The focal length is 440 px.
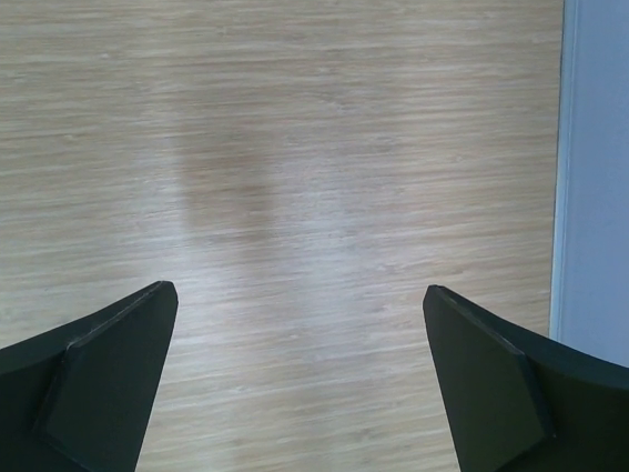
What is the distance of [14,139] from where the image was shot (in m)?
0.27

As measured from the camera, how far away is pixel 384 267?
0.34 m

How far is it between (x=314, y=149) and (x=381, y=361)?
17.8cm

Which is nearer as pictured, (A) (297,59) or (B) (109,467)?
(B) (109,467)

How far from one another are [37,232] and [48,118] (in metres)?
0.08

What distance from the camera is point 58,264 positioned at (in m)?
0.29

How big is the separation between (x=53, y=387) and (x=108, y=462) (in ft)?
0.11

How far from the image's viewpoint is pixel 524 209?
1.160 ft

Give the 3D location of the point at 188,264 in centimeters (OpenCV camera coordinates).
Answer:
(-9.1, 2.1, 30.9)

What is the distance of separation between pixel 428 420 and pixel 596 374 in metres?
0.34

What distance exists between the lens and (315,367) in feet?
1.13

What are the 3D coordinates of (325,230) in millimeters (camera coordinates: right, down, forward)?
(8, -4, 325)

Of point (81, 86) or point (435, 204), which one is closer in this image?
point (81, 86)

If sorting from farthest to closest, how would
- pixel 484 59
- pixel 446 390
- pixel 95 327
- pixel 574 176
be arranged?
1. pixel 574 176
2. pixel 484 59
3. pixel 446 390
4. pixel 95 327

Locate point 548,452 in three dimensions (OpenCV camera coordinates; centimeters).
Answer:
(4.0, 3.7, 7.5)

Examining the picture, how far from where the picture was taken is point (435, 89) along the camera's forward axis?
32.1 cm

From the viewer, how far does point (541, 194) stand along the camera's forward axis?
0.35m

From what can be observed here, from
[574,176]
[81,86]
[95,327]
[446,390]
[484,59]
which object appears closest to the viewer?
[95,327]

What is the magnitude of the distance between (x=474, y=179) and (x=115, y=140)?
263 mm

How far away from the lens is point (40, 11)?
26.3cm

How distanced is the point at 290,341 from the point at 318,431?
0.08 m

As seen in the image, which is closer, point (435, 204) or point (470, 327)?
point (470, 327)

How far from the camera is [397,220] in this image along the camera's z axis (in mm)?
334
